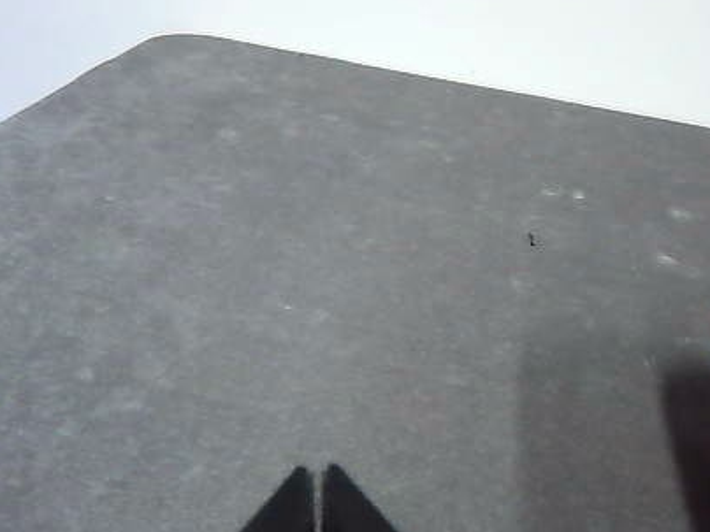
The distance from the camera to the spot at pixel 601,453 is 0.328 m.
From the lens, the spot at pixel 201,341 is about 0.355 m away.
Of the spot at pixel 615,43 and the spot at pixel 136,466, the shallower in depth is the spot at pixel 136,466.
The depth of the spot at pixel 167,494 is 0.276 m.
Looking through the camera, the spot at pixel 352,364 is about 0.355 m away.
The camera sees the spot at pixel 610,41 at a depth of 0.705 m.
